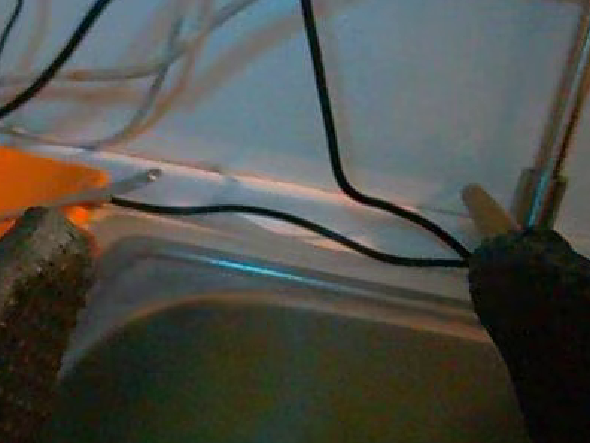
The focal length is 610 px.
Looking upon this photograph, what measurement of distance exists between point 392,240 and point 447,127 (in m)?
0.09

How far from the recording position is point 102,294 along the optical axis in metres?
0.32

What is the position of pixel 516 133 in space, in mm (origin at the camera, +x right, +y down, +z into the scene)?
(142, -57, 397)

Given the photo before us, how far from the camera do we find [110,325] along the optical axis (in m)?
0.30

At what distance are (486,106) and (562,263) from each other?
32.6 centimetres

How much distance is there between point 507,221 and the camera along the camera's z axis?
34.1cm

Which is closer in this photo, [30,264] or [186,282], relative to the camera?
[30,264]

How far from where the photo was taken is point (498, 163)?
1.331 feet

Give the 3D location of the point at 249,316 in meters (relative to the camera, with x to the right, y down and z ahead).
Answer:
(-0.027, 0.056, 0.352)

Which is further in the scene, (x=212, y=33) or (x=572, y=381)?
(x=212, y=33)

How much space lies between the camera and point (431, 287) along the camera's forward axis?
0.40 meters

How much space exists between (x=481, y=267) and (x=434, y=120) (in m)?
0.31

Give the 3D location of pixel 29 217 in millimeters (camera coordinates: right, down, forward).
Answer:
(-40, -1, 86)

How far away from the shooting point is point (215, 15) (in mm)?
372

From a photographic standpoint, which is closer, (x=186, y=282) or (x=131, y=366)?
(x=131, y=366)

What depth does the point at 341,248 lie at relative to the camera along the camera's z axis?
42.6 cm

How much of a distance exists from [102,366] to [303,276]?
0.465 feet

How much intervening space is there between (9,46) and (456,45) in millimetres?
306

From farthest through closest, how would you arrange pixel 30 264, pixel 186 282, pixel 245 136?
pixel 245 136 > pixel 186 282 > pixel 30 264

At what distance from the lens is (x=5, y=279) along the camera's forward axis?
71mm

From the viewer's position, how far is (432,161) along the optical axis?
411mm

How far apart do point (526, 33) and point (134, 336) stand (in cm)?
29.2

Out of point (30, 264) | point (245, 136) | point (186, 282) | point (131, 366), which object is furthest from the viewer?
point (245, 136)
